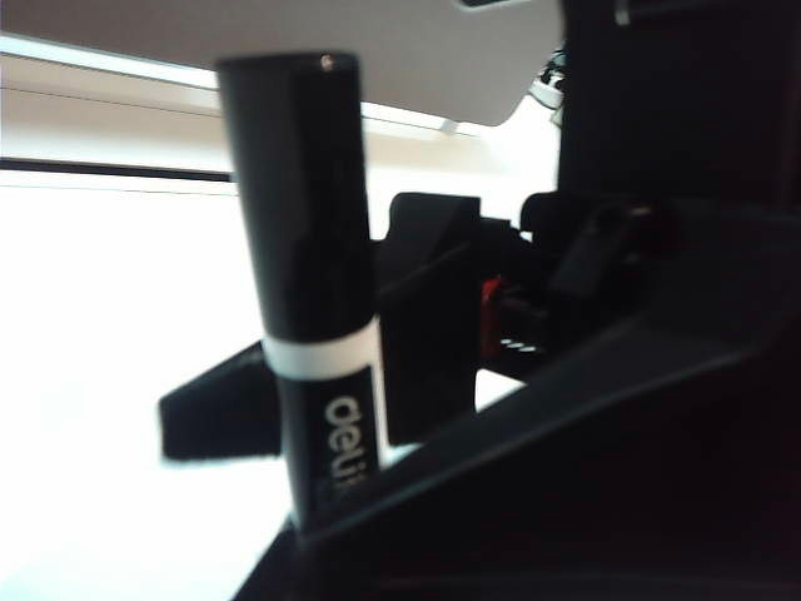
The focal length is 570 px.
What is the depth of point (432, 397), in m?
0.128
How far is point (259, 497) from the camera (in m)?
0.246
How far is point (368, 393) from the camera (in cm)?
7.0
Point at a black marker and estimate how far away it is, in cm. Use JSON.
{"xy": [293, 105], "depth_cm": 5.2}
